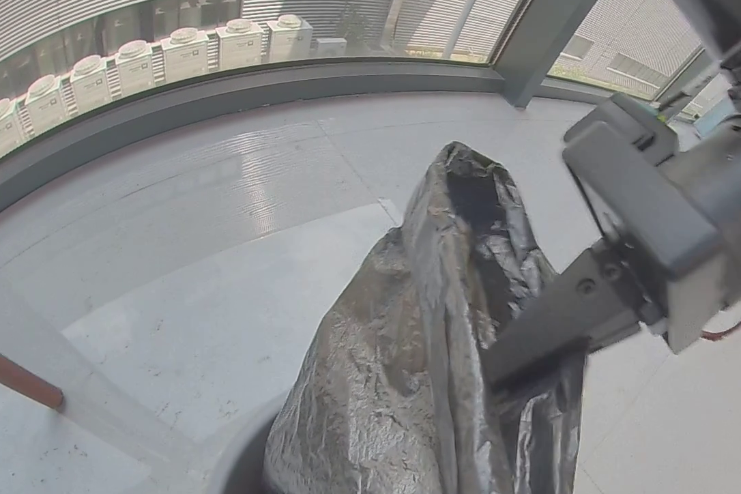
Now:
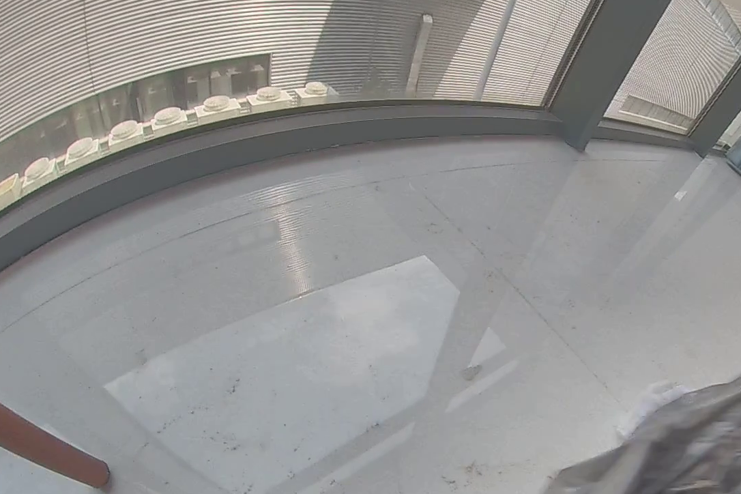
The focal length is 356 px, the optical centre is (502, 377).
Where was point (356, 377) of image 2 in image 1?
[256, 318]
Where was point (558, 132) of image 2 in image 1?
[501, 90]
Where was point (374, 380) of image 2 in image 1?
[271, 321]
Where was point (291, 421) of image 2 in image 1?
[201, 353]
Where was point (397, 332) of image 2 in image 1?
[295, 280]
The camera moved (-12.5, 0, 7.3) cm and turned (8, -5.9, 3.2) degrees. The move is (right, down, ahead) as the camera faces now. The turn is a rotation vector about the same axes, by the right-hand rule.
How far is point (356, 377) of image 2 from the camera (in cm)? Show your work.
Match in image 1: (256, 318)
Lens distortion: too large to triangulate
Depth ≈ 38.7 cm
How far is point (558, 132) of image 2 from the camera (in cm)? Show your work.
Match in image 1: (501, 90)
Lens distortion: too large to triangulate
Depth ≈ 97.6 cm
